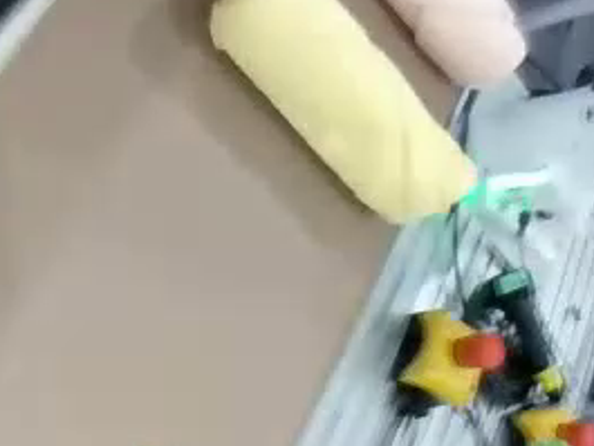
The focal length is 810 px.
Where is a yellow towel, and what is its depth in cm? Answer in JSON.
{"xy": [281, 23], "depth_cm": 49.7}
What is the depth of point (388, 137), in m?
0.548
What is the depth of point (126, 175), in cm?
47.8
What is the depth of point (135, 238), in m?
0.478
